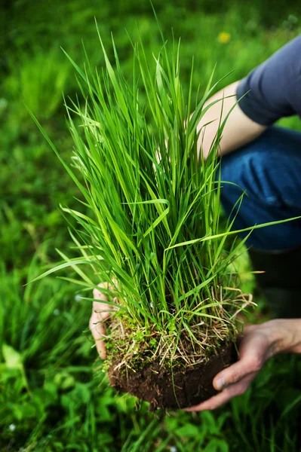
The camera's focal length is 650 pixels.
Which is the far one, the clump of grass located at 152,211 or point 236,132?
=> Point 236,132
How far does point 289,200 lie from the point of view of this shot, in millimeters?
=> Roughly 989 mm
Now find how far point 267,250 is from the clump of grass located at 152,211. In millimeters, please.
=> Roughly 404 mm
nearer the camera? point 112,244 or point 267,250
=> Point 112,244
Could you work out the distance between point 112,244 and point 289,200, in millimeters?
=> Roughly 363 mm
